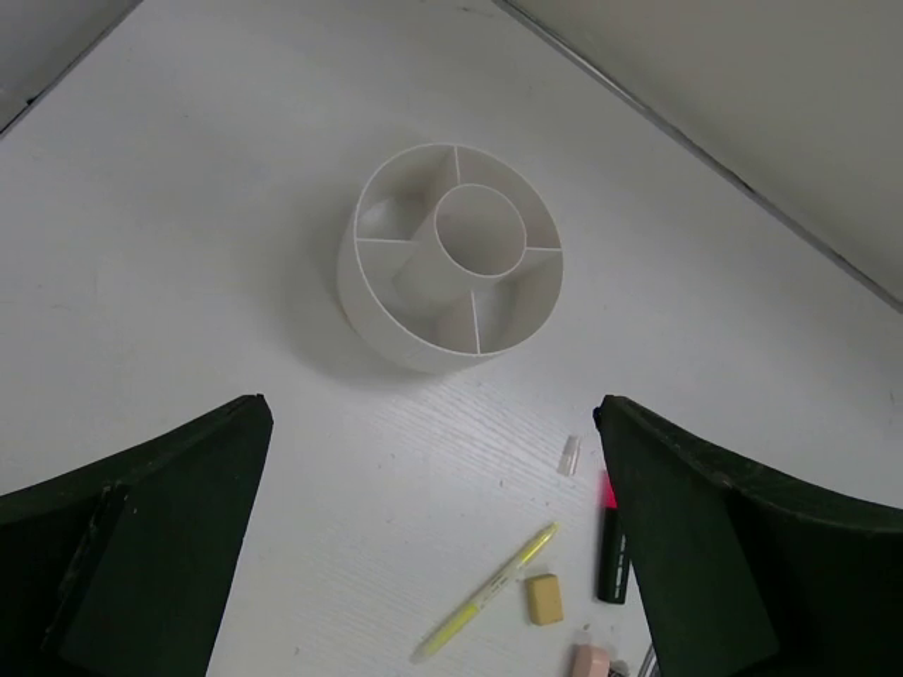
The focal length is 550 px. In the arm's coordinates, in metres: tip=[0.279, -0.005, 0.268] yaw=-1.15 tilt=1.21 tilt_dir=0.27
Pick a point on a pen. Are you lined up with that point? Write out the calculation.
Pen: pixel (474, 605)
Spot straight below the gripper: (309, 469)
Gap right in the picture ≈ 0.124 m
Gap up in the picture ≈ -0.095 m
Picture right, in the arm's axes = (cos(yaw), sin(yaw)) = (cos(-1.15), sin(-1.15)) = (0.408, -0.913)
Picture up, in the arm's axes = (-sin(yaw), cos(yaw)) = (0.913, 0.408)
Move = gap right × picture right + gap up × picture up = 0.124 × (0.408, -0.913) + (-0.095) × (0.913, 0.408) = (-0.036, -0.152) m
New position = tip + move = (0.279, -0.005) + (-0.036, -0.152) = (0.243, -0.157) m
Length of the move = √((-0.036)² + (-0.152)²) = 0.156 m
Lined up (within 0.02 m)? 0.156 ≥ 0.02, so no
